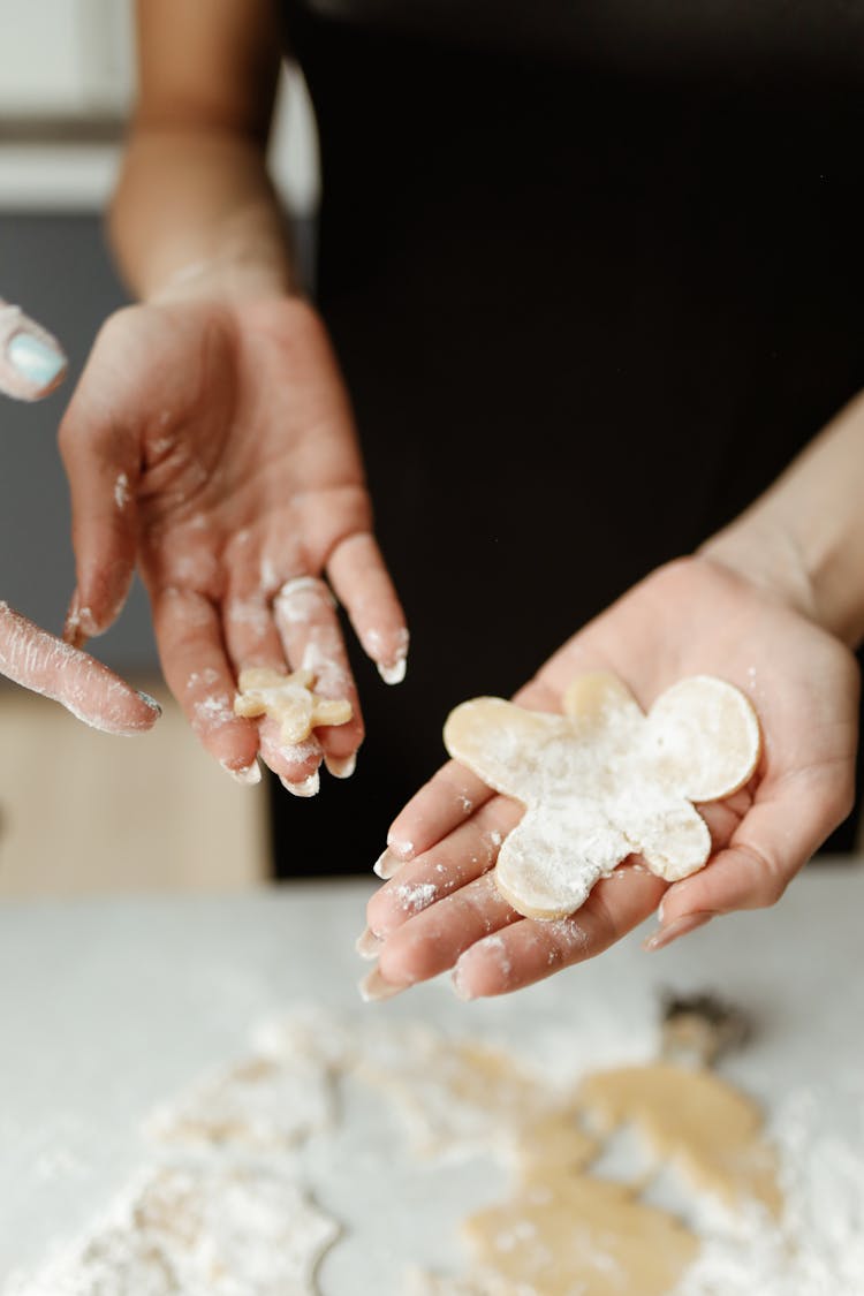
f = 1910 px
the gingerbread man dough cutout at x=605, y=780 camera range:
57.5 centimeters
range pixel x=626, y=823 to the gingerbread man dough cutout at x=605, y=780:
2.0 centimeters
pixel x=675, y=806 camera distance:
56.5 centimeters
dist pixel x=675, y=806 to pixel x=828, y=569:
13.0 centimeters
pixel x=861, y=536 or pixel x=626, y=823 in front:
Pixel x=626, y=823
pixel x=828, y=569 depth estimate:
65.2 centimeters
